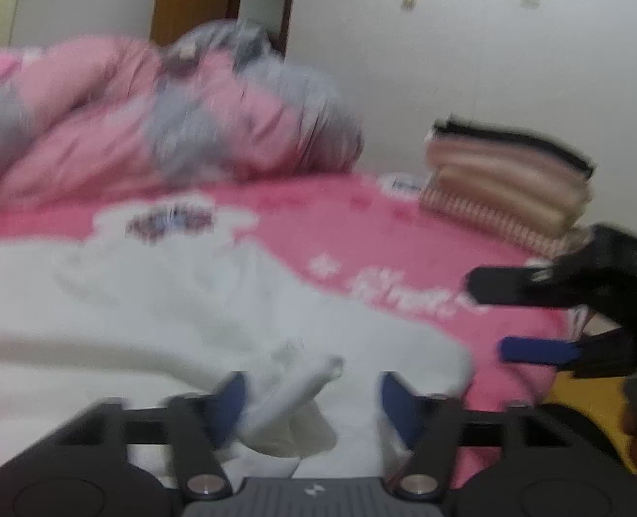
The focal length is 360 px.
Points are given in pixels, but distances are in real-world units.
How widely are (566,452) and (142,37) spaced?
2797 millimetres

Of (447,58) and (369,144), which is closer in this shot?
(447,58)

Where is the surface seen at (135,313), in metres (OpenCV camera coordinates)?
(-0.111, 0.031, 0.197)

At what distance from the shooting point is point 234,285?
0.251 meters

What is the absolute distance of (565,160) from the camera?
17.35 inches

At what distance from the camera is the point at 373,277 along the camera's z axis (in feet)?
1.071

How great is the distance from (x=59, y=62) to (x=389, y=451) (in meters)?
0.850

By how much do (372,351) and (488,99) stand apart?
1.486 metres

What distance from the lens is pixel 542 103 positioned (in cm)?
114.3

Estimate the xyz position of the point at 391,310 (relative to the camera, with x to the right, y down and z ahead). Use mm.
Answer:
(56, 40, 272)

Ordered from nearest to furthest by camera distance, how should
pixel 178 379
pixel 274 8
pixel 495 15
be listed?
pixel 178 379 < pixel 495 15 < pixel 274 8

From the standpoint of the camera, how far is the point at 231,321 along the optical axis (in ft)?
0.671

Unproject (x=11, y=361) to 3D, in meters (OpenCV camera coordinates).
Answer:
(-0.174, 0.053, 0.142)

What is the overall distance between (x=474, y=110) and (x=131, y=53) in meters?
1.296

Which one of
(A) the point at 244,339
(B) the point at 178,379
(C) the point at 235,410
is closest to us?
(C) the point at 235,410

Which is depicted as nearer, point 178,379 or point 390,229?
point 178,379

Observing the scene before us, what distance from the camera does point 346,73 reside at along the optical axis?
1.734 m

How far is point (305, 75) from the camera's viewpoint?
2.685 ft

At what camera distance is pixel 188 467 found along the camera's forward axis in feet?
0.201

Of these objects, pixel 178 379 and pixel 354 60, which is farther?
pixel 354 60

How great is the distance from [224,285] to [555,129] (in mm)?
1444

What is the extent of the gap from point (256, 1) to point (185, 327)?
3.153 metres

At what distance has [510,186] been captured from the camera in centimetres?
51.4
